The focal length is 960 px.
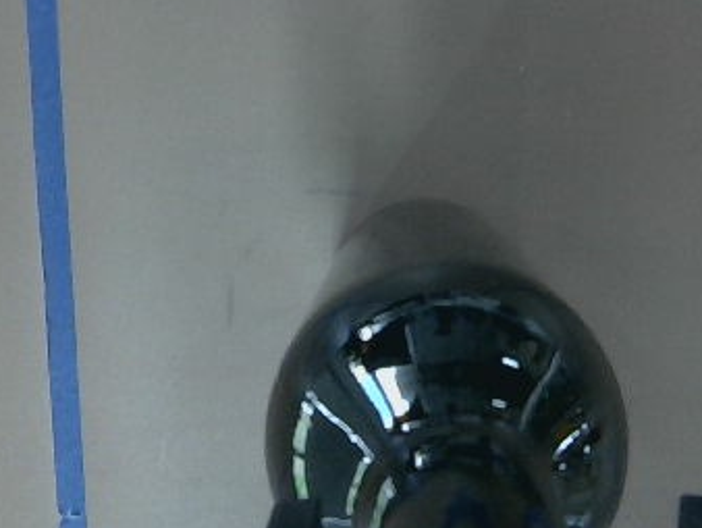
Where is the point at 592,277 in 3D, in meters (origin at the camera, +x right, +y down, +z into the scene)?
(0.085, 0.005, 0.335)

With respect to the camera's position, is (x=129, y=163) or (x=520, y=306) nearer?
(x=520, y=306)

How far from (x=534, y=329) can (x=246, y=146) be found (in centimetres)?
17.6

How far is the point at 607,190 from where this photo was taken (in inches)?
12.97

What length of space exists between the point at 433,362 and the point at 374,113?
6.68 inches

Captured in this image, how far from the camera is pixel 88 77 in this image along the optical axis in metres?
0.331

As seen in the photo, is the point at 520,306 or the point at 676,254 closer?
the point at 520,306

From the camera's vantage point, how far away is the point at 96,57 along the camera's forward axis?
330mm

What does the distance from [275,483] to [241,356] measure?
0.157 metres

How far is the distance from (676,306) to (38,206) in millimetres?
225

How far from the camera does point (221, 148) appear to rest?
0.333m

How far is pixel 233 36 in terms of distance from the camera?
32.6 centimetres

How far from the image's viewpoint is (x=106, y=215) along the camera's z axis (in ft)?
1.111

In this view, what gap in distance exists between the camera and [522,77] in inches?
12.77

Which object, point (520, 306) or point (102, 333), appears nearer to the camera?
point (520, 306)

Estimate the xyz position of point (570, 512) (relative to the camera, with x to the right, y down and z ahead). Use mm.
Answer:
(40, 45, 175)

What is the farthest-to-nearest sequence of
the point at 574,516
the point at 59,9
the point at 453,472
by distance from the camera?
the point at 59,9, the point at 574,516, the point at 453,472

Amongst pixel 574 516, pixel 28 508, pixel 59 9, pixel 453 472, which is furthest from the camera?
pixel 28 508

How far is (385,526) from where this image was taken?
151 millimetres

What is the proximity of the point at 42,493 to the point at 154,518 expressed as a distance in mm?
40

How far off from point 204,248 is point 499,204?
104mm

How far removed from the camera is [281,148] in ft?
1.090

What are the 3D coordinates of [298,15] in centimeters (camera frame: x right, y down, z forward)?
(-1.8, -8.4, 32.4)
